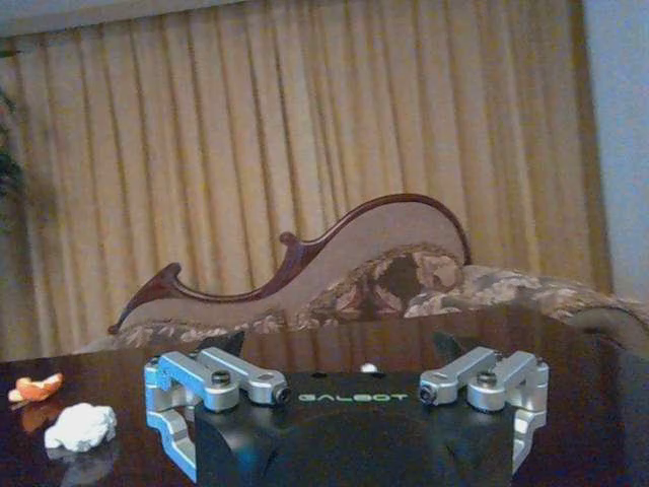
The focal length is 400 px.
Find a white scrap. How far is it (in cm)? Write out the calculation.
Pixel: (81, 427)
Endpoints: (71, 405), (87, 452)
Span in the image = √((87 - 71)² + (452 - 405)²) = 50 px
Actual span ≈ 4.3 cm
Distance = focal length × actual span / span in the image = 400 × 4.3 / 50 = 34.4 cm
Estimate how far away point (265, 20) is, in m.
2.280
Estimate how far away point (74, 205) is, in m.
2.374
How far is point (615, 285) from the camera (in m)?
1.869
